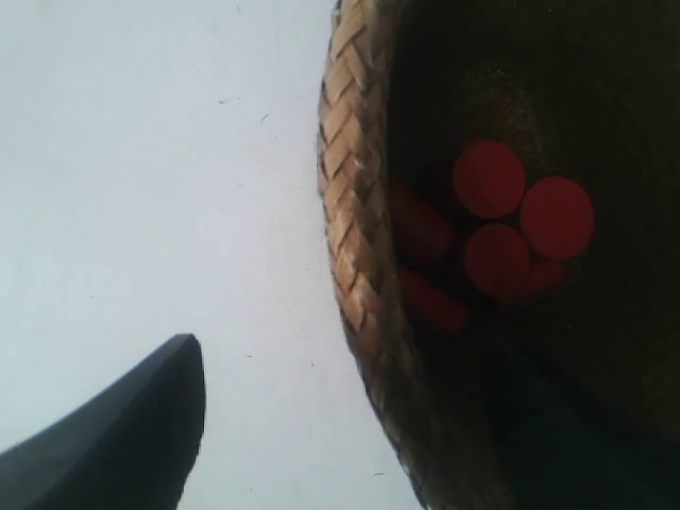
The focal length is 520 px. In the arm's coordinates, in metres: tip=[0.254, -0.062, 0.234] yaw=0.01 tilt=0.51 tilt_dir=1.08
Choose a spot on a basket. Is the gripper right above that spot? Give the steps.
Basket: at (572, 82)
Where the gripper would land: (345, 370)
Gap right in the image ≈ 0.203 m
Gap up in the image ≈ 0.149 m
Image right, in the arm's axes = (cos(yaw), sin(yaw)) = (cos(0.01), sin(0.01)) = (1.000, 0.010)
Image up, in the arm's axes = (-sin(yaw), cos(yaw)) = (-0.010, 1.000)
Move = gap right × image right + gap up × image up = 0.203 × (1.000, 0.010) + 0.149 × (-0.010, 1.000) = (0.202, 0.151) m
Target = tip + move = (0.254, -0.062) + (0.202, 0.151) = (0.456, 0.089) m
Distance to move = √(0.202² + 0.151²) = 0.252 m
Lined up (within 0.02 m)? 0.252 ≥ 0.02, so no
